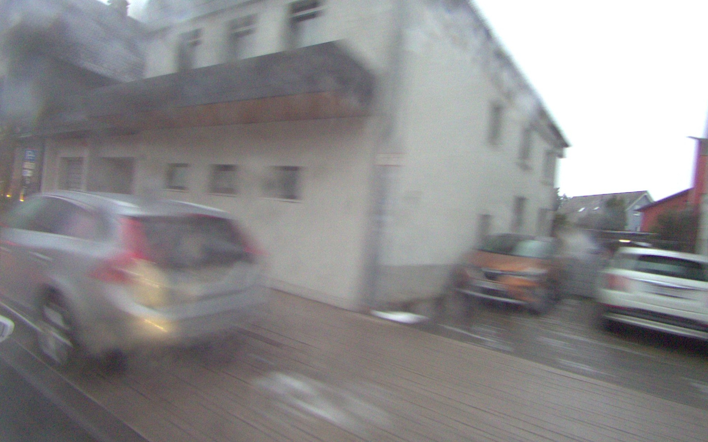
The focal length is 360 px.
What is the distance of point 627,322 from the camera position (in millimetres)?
6139

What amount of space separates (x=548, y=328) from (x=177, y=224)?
243 inches

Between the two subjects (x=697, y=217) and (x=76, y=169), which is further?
(x=697, y=217)

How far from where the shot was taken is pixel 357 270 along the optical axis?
5979mm

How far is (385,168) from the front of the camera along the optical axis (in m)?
6.00

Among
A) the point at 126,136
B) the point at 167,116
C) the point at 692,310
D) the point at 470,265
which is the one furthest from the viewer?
the point at 126,136

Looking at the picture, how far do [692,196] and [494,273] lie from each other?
1033 inches

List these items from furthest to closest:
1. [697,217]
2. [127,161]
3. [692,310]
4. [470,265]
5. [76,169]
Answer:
1. [697,217]
2. [76,169]
3. [127,161]
4. [470,265]
5. [692,310]

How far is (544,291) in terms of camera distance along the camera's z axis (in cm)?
716

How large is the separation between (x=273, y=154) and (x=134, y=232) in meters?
4.33

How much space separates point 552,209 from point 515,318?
1103 centimetres

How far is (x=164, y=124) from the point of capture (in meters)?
8.89

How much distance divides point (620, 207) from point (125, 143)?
3619 centimetres

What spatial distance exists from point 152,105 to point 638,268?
30.9 ft

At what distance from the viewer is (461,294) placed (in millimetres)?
8130

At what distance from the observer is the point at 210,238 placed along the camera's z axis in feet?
12.3

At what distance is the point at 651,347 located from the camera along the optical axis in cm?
599

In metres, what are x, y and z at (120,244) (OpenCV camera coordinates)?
(-1.87, 0.10, 2.89)

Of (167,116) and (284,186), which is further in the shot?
(167,116)

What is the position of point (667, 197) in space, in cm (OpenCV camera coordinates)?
(2435, -247, 2835)

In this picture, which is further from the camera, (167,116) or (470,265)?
(167,116)

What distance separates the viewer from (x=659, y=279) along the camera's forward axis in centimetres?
600

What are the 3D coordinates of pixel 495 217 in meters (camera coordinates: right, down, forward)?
(4.13, -0.37, 10.75)
